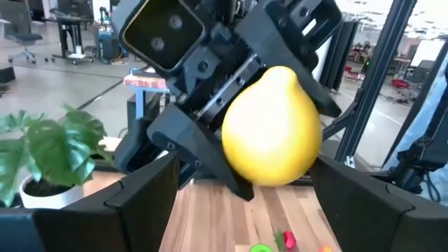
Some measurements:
How wide should I open the fingers to get around the toy fruit at 271,123? In cm, please. Number only.
Answer: 4.1
what is distance of the toy fruit at 271,123 to the camera
In cm, please. Number only.
Answer: 8.3
